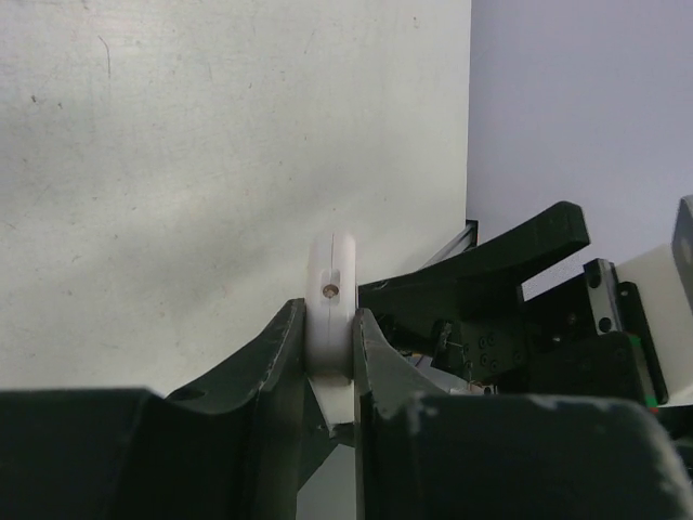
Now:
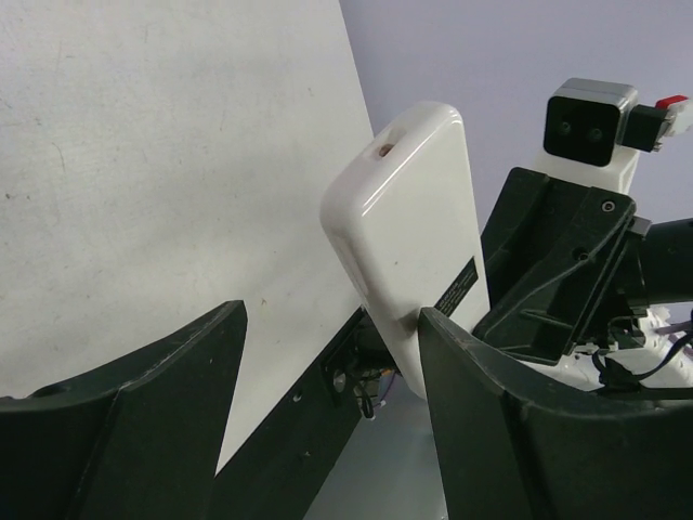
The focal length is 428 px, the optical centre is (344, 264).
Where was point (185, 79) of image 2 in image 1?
out of view
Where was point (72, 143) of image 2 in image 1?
[123, 41]
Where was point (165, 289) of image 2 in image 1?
[205, 238]
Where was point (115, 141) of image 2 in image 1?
[177, 47]
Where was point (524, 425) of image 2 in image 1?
on the gripper
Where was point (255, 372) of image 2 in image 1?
hidden
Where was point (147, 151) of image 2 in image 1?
[214, 66]
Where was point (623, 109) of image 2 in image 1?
moved
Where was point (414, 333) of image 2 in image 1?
moved
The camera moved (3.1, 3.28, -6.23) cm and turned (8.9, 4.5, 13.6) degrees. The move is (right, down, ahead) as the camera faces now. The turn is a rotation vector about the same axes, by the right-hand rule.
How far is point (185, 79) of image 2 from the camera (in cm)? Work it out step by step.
Same point in image 1: out of view, so can't triangulate
Depth ≈ 39.7 cm
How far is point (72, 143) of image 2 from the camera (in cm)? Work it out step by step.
Same point in image 1: (123, 41)
Lens distortion: small
With the camera's turn undone = (123, 41) rotated by (-8.9, -4.5, -13.6) degrees = (54, 171)
Parallax in y = 171 − 143 = 28 px
Pixels from centre = 171 − 264 = -93 px
Depth = (focal length × move down − pixels from centre × move ahead) / parallax = (428 × 3.28 − (-93) × (-6.23)) / 28 = (1403.84 − 579.39) / 28 = 824.45 / 28 = 29.4 cm
